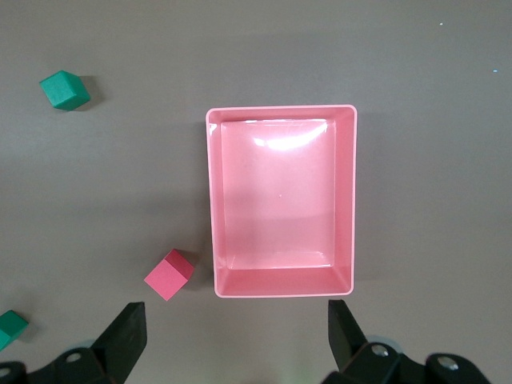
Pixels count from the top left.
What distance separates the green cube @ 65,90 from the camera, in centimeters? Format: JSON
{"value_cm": 53.3}
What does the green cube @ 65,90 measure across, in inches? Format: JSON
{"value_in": 2.6}
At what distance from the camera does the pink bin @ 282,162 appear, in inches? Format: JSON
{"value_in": 23.4}
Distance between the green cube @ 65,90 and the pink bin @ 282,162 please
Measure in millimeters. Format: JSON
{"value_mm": 404}
